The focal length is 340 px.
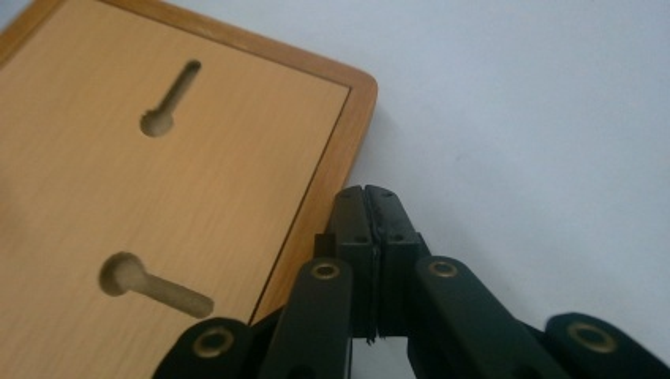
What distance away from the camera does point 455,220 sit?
0.122 meters

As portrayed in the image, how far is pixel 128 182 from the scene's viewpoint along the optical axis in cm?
9.7

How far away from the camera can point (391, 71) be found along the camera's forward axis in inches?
5.65

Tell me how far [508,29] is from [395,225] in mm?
132

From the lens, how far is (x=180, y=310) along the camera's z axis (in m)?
0.078

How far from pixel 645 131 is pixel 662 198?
3.0 cm

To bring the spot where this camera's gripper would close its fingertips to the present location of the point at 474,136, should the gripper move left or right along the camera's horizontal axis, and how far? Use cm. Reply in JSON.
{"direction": "right", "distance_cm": 4.7}

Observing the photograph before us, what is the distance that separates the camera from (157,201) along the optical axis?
9.5 centimetres

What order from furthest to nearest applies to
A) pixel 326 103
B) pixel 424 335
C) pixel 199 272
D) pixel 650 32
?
1. pixel 650 32
2. pixel 326 103
3. pixel 199 272
4. pixel 424 335

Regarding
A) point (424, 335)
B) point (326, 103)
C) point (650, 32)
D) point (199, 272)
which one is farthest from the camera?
point (650, 32)

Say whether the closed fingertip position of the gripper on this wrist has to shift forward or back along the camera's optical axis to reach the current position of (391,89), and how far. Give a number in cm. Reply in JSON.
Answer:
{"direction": "forward", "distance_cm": 2.8}

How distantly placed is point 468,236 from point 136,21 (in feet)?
0.446

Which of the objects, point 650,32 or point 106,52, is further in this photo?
point 650,32

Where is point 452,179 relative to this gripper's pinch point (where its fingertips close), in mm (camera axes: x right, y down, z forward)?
(35, -10, 16)

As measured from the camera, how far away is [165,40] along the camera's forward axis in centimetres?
11.4

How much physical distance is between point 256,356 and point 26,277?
7.5 centimetres

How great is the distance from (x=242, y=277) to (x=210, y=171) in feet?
0.105

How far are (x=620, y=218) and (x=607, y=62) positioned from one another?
0.248 feet

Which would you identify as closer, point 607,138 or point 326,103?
point 326,103

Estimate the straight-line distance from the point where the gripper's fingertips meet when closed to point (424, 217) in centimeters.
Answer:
2.5

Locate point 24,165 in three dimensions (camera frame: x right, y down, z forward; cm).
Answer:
(-8.8, -0.7, 9.7)

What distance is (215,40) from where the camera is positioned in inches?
4.54

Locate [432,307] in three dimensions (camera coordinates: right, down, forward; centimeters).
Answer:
(1.7, 2.0, 5.8)

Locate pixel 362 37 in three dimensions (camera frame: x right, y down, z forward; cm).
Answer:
(1.2, -6.6, 14.9)

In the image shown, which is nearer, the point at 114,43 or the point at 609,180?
the point at 114,43

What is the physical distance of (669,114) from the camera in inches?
5.74

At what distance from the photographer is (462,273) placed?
66 mm
